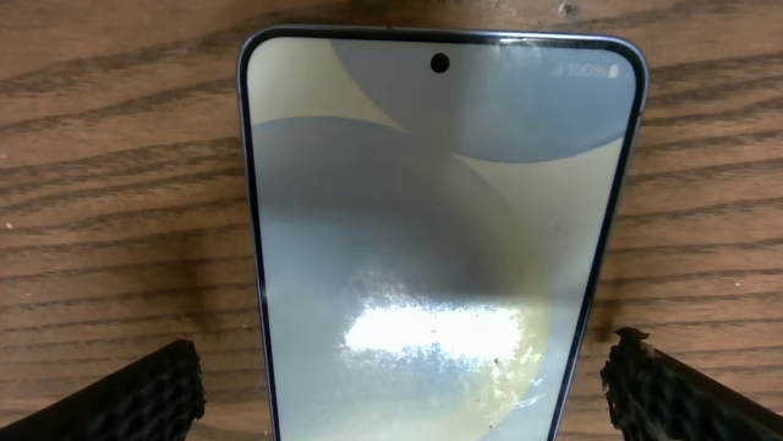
How far sideways, vertically and forward or back is the phone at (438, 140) from the tool tip? A rough figure will do. Reply in plain English.
0 inches to the right, 2 inches up and 0 inches forward to reach the phone.
